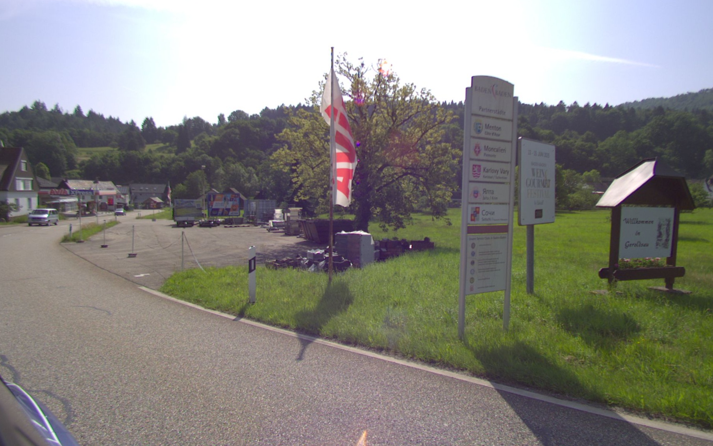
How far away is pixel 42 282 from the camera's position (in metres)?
10.4

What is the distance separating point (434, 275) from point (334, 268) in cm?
282

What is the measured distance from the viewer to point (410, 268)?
35.1 ft

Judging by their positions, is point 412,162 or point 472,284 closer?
point 472,284

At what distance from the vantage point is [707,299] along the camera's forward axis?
673cm

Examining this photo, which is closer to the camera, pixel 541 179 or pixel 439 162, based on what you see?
pixel 439 162

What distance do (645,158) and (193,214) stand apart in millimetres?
46695

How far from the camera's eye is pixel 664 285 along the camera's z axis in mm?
8660

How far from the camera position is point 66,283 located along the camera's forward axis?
1039 centimetres

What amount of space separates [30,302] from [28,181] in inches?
2640

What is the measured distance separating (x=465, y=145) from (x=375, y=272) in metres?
6.01

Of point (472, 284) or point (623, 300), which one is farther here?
point (472, 284)

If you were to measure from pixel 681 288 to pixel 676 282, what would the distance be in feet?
0.52

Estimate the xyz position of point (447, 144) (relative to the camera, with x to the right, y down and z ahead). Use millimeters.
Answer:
(5425, -4544, 23459)

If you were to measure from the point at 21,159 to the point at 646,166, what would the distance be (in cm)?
7337

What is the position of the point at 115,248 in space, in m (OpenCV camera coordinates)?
(-13.59, 1.38, 22.07)

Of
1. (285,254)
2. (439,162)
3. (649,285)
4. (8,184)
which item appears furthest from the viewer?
(8,184)

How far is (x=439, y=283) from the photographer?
859 cm

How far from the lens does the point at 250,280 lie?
32.1 feet

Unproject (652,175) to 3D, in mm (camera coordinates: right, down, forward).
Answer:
(5509, -853, 7357)

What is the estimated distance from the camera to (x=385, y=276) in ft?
31.7

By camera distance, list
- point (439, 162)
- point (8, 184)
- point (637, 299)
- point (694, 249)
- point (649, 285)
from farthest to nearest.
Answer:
point (8, 184), point (694, 249), point (439, 162), point (649, 285), point (637, 299)

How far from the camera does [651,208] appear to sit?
785 cm
